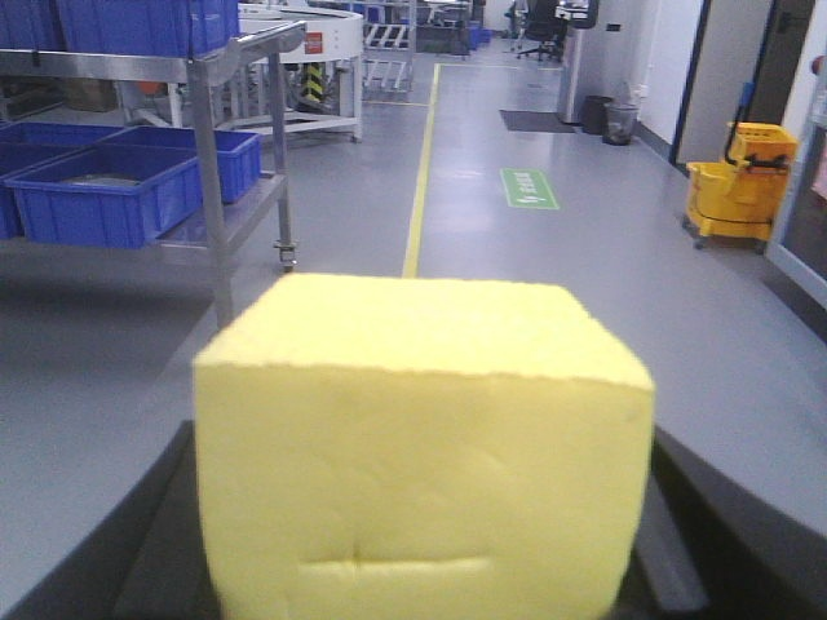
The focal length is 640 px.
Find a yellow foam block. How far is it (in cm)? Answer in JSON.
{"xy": [421, 426], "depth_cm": 7.4}
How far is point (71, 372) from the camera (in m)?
1.821
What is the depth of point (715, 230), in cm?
281.2
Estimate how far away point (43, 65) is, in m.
1.519
